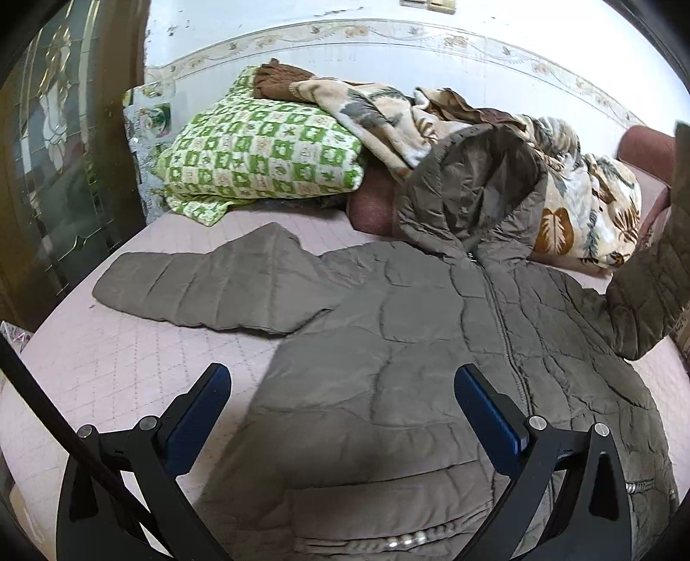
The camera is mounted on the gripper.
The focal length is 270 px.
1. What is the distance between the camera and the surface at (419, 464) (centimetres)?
Around 15.8cm.
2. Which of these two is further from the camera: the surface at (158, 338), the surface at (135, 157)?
The surface at (135, 157).
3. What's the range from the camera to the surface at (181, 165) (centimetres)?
Around 47.7cm.
